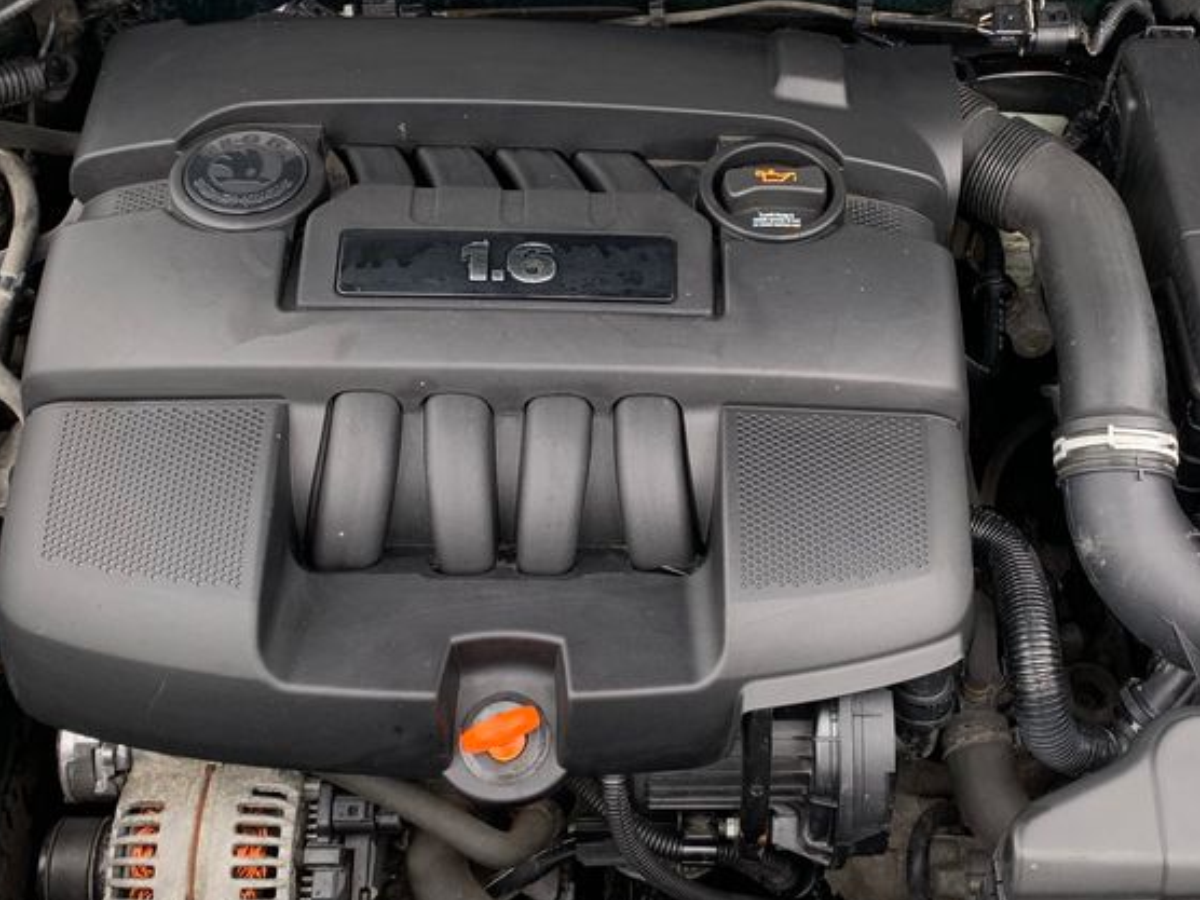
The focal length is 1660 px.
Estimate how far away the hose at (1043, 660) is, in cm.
103.7
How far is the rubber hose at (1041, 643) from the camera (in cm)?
103.7
